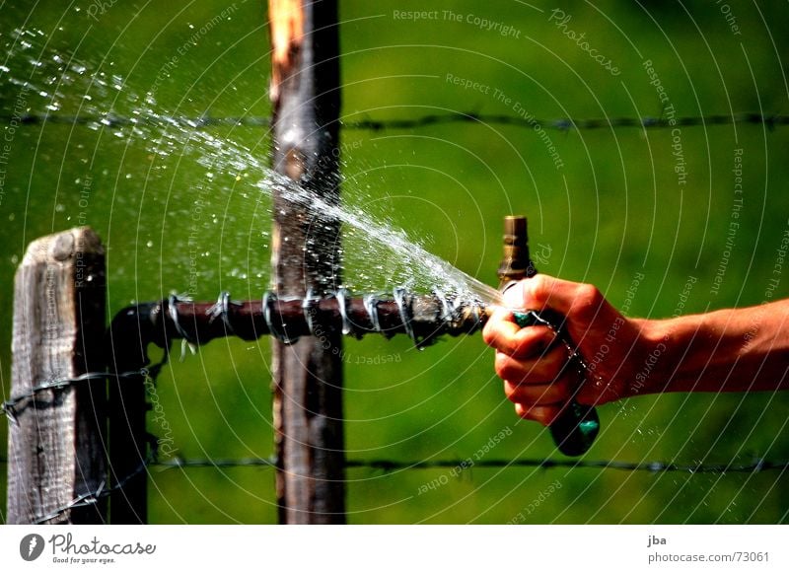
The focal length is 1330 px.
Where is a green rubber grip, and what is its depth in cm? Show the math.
Location: (575, 413)
Edges: (531, 311), (584, 453)
Span in the image = sqrt((584 - 531)^2 + (453 - 311)^2) = 152 px
Actual span: about 12.6 cm
Depth = focal length * actual span / span in the image = 1330 * 12.6 / 152 = 110.2 cm
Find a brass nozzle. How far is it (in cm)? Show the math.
Location: (515, 250)
Edges: (514, 279), (516, 215)
Span in the image = sqrt((516 - 514)^2 + (279 - 215)^2) = 64 px
Actual span: about 5.3 cm
Depth = focal length * actual span / span in the image = 1330 * 5.3 / 64 = 110.1 cm
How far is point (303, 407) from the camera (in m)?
1.136
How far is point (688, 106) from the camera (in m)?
1.325
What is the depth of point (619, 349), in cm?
118.6
